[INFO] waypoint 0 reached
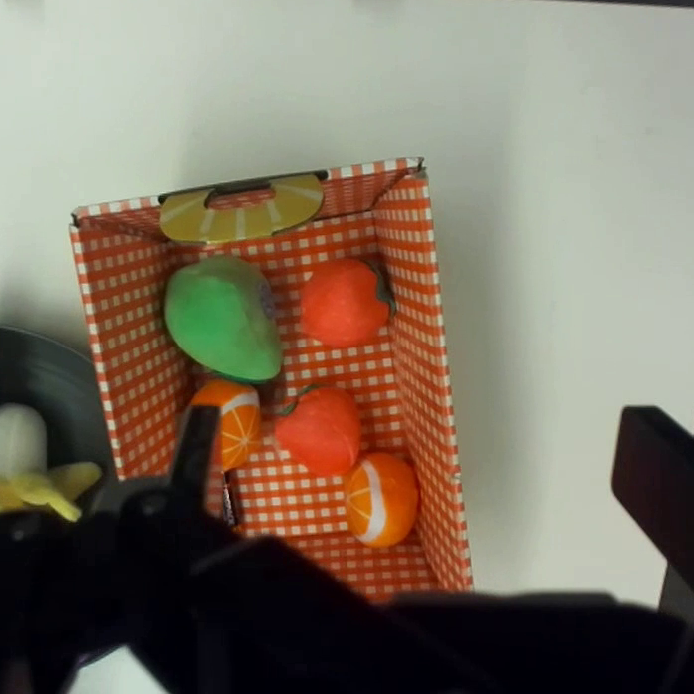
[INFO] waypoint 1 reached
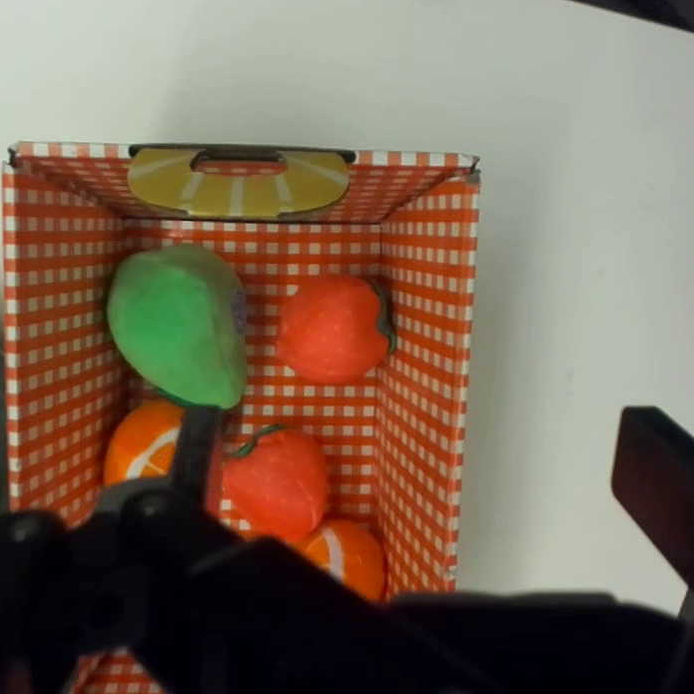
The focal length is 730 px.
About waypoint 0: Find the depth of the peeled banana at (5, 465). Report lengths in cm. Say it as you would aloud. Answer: forty-five centimetres
